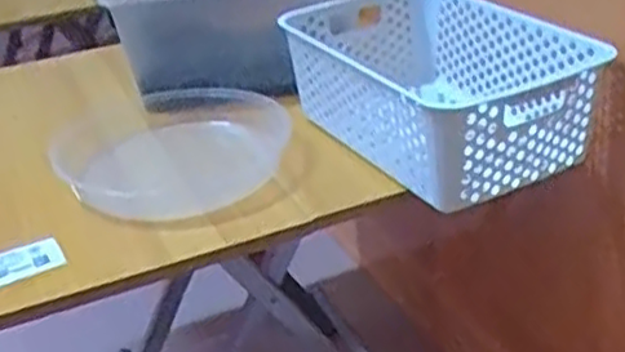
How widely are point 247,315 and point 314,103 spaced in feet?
1.02

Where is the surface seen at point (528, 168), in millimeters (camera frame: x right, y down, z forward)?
(192, -7, 738)

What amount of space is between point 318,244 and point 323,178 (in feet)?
2.19

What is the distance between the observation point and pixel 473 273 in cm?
130.8

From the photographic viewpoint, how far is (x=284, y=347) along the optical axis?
3.511ft

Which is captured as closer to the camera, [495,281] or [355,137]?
[355,137]

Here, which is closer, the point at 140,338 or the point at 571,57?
the point at 571,57

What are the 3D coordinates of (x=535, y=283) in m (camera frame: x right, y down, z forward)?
(0.339, 0.163, 1.263)

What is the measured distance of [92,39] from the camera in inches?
63.46

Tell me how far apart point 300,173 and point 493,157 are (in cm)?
18.6

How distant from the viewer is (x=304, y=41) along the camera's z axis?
82.7cm

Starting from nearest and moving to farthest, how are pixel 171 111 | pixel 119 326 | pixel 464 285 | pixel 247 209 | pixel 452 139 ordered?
pixel 452 139 < pixel 247 209 < pixel 171 111 < pixel 119 326 < pixel 464 285

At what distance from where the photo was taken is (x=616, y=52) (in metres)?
0.73

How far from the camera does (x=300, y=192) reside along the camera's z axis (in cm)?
78.7

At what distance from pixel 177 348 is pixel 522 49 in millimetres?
707

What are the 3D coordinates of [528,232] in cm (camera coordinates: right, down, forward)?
(34.1, 9.0, 131.0)

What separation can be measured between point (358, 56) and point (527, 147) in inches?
10.87

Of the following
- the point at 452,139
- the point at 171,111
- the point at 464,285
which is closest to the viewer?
the point at 452,139

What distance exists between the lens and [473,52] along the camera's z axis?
90.1cm

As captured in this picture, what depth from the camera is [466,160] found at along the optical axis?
0.69 meters

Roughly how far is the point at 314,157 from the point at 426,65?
24.4 centimetres

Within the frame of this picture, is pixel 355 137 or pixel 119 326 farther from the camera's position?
pixel 119 326

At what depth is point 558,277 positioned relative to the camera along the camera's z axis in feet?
4.13
